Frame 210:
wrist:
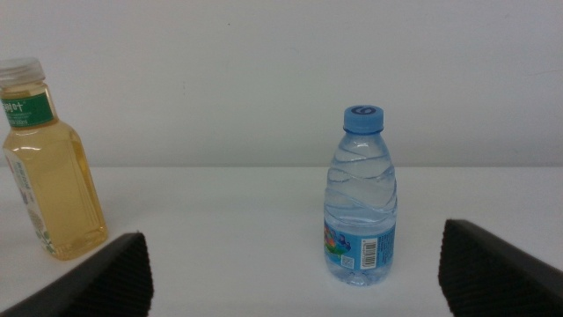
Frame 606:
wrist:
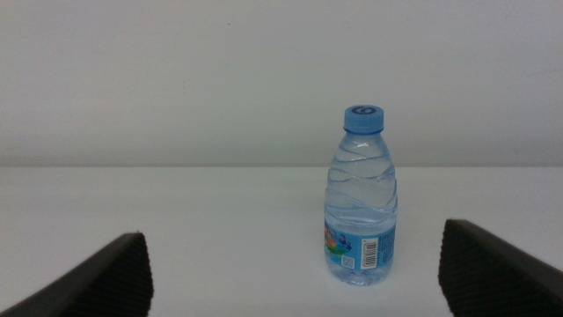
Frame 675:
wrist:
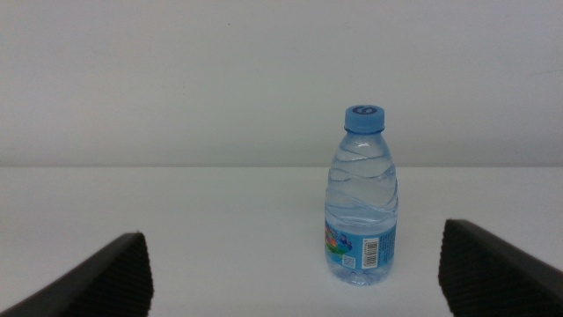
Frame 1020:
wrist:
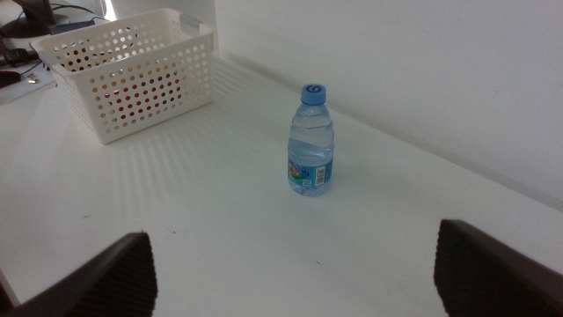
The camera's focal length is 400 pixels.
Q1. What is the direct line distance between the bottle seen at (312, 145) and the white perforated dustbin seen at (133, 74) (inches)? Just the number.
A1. 13.3

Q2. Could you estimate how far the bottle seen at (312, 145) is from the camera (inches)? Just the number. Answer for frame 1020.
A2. 20.9

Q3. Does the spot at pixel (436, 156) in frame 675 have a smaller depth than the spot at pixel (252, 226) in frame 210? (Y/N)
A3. N

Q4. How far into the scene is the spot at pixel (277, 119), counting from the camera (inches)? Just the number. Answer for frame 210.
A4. 25.3

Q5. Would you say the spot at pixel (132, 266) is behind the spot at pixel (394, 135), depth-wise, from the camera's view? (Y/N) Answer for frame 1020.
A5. N

